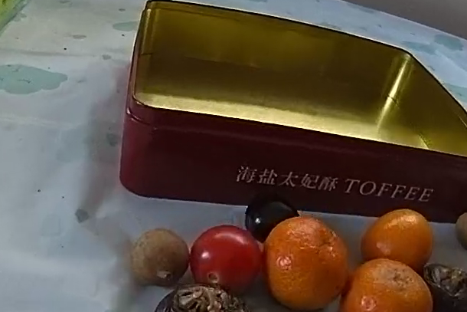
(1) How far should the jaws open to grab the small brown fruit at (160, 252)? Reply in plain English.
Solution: For the small brown fruit at (160, 252), the width is 2.4 cm.
